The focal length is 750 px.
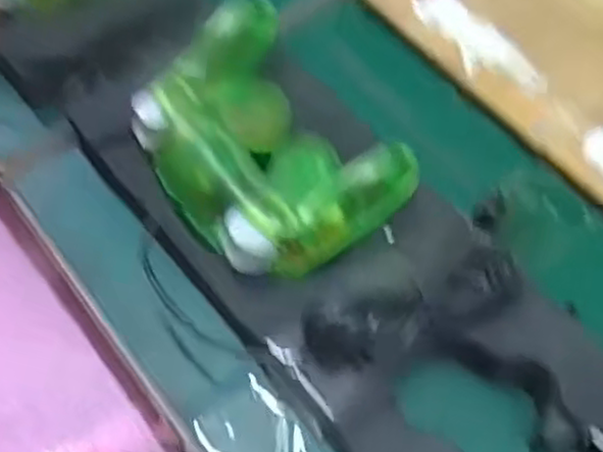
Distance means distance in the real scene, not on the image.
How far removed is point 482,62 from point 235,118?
169 mm

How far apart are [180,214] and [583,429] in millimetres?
219

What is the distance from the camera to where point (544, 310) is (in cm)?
37.3

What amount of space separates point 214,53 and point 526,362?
0.224m

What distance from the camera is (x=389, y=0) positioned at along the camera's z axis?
50.6 cm

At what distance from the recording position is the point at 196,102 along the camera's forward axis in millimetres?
399

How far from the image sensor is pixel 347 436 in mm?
339

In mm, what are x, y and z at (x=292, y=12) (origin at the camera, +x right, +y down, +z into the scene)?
(-7, -139, 510)

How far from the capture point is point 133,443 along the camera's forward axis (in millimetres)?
445

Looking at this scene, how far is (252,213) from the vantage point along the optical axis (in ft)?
1.179

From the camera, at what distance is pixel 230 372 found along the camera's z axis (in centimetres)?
37.7

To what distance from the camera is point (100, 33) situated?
1.525 ft

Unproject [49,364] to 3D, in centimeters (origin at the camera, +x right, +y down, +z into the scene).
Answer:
(-16.0, 8.8, 46.7)

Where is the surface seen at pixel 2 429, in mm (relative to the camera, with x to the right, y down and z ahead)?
(-183, 124, 446)

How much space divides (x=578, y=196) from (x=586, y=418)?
0.143 m

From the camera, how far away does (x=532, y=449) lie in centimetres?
36.9
